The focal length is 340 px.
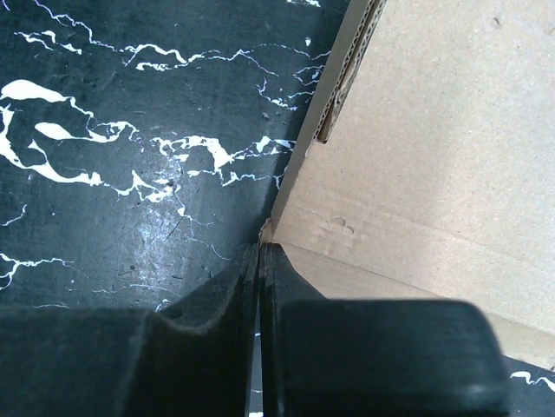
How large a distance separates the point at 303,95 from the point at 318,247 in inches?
2.76

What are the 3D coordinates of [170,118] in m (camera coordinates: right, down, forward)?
(-0.049, -0.042, 0.153)

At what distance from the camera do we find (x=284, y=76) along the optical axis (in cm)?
15.7

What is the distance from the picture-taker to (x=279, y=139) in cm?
15.8

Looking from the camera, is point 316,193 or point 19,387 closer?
point 19,387

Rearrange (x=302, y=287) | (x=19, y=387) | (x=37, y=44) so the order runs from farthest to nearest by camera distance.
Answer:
1. (x=37, y=44)
2. (x=302, y=287)
3. (x=19, y=387)

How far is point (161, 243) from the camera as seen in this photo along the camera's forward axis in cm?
15.6

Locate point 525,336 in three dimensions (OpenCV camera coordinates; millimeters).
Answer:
(131, 66, 178)

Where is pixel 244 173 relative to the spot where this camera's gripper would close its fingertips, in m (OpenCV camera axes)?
(-0.008, -0.034, 0.008)

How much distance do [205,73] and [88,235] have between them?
0.297 ft

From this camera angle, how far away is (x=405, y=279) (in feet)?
0.545

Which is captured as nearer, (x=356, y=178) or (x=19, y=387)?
(x=19, y=387)

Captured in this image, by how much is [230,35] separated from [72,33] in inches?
2.70

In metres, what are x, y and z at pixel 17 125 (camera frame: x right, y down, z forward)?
(-0.114, -0.038, 0.148)

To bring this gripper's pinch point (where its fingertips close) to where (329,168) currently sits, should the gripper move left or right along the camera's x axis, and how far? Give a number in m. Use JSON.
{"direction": "right", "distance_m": 0.030}

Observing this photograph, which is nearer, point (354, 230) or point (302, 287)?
point (302, 287)

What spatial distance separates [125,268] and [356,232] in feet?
0.353

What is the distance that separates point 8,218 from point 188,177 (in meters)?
0.081

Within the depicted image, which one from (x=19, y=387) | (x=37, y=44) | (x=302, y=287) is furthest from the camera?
(x=37, y=44)

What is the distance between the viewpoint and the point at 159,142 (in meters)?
0.154

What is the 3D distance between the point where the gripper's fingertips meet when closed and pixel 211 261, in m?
0.026

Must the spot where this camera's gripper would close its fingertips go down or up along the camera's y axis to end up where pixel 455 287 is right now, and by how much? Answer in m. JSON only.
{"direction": "down", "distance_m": 0.021}

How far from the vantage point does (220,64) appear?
0.154m

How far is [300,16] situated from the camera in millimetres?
156

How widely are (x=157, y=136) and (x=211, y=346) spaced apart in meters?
0.119

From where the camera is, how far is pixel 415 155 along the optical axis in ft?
0.503

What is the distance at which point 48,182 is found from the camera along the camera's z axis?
0.150 m
